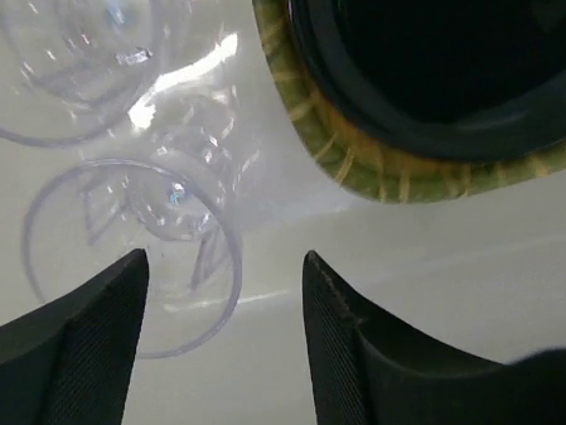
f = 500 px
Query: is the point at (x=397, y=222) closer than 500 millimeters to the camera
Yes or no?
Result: Yes
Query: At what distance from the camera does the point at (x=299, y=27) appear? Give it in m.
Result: 0.193 meters
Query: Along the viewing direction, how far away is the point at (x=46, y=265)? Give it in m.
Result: 0.286 meters
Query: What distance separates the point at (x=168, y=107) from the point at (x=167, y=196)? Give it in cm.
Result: 4.9 centimeters
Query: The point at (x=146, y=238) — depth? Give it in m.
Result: 0.276 meters
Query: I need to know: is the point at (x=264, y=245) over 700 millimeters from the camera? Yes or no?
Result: No
